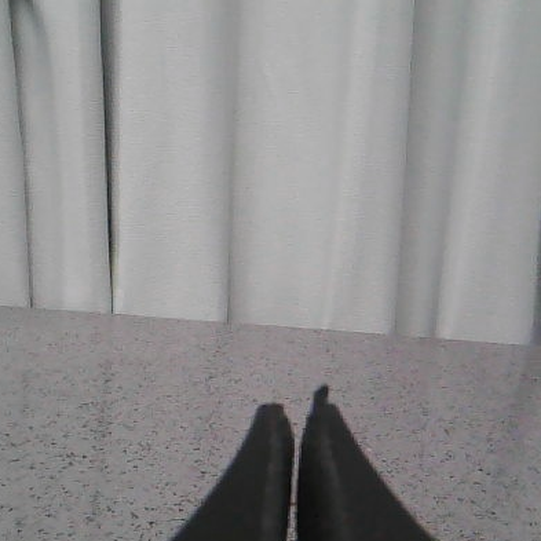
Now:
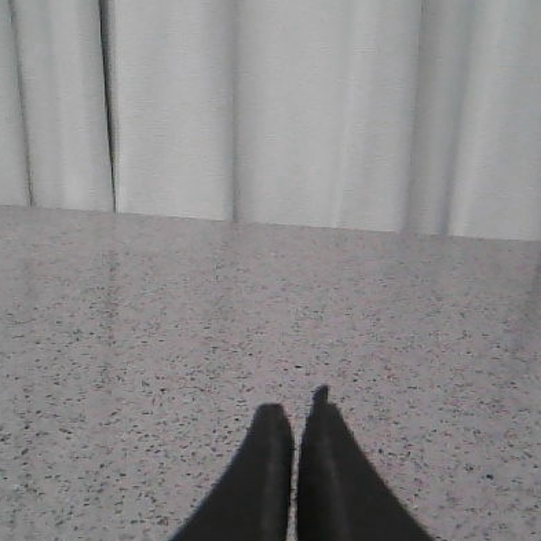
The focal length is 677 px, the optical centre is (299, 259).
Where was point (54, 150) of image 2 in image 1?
[56, 254]
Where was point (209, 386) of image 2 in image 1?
hidden
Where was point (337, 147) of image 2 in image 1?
[328, 253]
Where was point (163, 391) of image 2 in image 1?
[151, 524]
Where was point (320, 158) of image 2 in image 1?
[311, 263]
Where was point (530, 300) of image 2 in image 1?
[514, 414]
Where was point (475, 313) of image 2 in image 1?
[460, 429]
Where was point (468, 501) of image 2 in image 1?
out of view
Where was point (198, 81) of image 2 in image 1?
[196, 192]
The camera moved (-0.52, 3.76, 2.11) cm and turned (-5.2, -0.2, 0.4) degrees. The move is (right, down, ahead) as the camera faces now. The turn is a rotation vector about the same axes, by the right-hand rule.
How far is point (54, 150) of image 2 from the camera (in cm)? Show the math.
Same point in image 1: (56, 254)
Lens distortion: small
With the camera's turn undone = (56, 254) rotated by (5.2, 0.2, -0.4) degrees = (57, 194)
Shift in y = 194 - 150 = 44 px
Pixels from centre = 194 - 259 = -65 px
Depth = (focal length * move down - pixels from centre * move ahead) / shift = (677 * 3.76 - (-65) * 2.11) / 44 = (2545.52 - (-137.15)) / 44 = 2682.67 / 44 = 61.0 cm
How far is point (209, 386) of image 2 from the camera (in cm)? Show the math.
Same point in image 1: hidden, so can't triangulate
Depth by eye: about 33.8 cm
